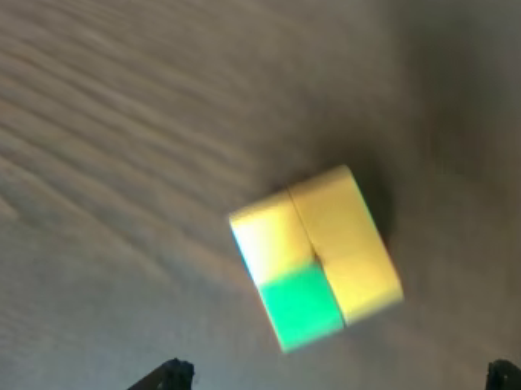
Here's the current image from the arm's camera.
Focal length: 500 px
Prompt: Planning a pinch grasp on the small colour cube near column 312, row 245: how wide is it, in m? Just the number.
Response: 0.047

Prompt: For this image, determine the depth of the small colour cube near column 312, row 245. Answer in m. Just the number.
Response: 0.182

